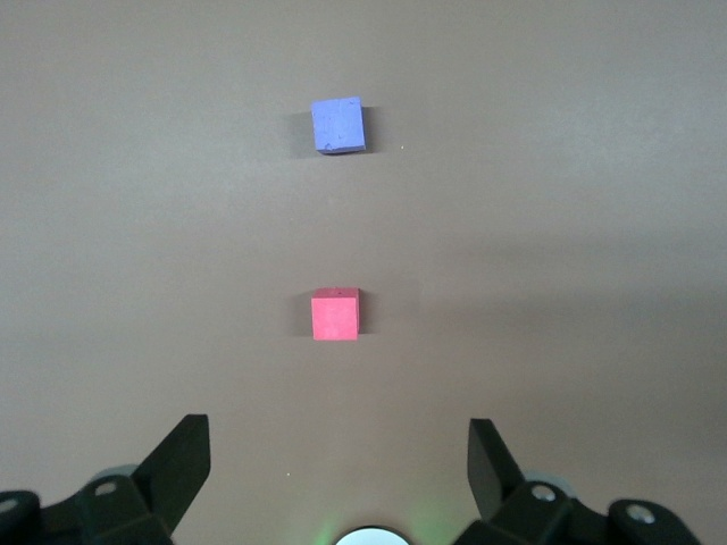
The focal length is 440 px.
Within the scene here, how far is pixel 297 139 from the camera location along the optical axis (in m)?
0.601

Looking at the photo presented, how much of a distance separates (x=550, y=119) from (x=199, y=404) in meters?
0.657

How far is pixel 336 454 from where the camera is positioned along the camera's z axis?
0.688m

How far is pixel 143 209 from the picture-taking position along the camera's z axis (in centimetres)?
62.5

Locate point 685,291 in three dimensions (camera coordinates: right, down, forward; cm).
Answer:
(45.6, 2.0, 62.5)

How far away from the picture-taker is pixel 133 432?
0.691 meters

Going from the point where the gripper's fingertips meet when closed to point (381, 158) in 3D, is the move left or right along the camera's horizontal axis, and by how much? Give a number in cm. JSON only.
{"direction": "right", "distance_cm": 3.0}

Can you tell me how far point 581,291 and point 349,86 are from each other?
0.432 m

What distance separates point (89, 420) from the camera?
0.689 meters

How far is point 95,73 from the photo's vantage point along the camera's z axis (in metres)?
0.592

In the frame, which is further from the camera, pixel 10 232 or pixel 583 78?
pixel 10 232

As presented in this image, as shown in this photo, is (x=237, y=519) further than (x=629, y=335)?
Yes

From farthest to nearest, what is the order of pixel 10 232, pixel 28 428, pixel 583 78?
pixel 28 428
pixel 10 232
pixel 583 78

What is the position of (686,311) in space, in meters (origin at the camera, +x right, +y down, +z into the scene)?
(0.462, 0.050, 0.630)

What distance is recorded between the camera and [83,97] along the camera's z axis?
1.964 feet

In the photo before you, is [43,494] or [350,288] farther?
[43,494]

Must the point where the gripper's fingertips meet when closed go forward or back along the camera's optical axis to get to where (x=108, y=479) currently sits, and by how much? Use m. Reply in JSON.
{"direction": "back", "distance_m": 0.058}

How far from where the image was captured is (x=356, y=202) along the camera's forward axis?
0.615m

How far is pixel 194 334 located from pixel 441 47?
533 millimetres

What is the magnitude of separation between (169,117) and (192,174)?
0.081 m

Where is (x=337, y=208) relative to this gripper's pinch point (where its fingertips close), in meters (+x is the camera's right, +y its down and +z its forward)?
(-0.030, -0.159, 0.453)

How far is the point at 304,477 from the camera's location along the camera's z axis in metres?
0.697

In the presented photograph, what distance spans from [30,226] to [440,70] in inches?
24.48

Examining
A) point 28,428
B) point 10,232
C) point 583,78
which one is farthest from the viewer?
point 28,428

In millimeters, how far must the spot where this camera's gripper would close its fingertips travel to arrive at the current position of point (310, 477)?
596

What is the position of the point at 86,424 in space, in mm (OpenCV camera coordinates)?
(-443, 232, 690)

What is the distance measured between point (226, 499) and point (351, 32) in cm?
72.5
